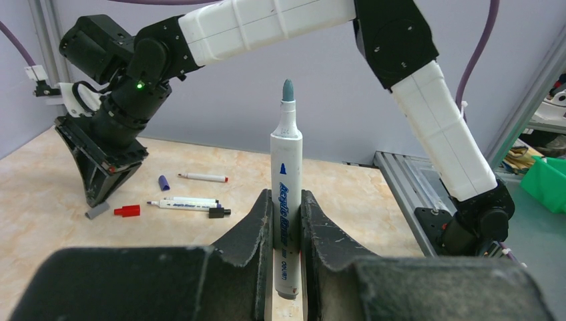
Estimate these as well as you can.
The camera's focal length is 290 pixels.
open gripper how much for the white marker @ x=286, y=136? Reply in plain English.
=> The white marker @ x=286, y=136 has a width of 0.012 m.
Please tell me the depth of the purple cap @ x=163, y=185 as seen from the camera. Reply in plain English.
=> The camera sees the purple cap @ x=163, y=185 at a depth of 0.479 m.
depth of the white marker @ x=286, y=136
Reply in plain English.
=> The white marker @ x=286, y=136 lies at roughly 0.110 m from the camera.
